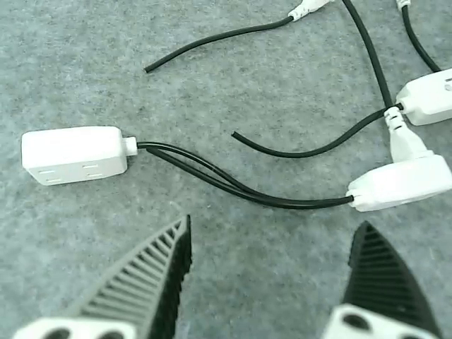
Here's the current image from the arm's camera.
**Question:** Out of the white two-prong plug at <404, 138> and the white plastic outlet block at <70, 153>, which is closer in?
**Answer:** the white plastic outlet block

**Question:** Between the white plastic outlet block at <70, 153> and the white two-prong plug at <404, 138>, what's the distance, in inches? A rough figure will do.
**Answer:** 8 in

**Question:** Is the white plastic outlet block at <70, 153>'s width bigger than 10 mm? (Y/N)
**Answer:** Y

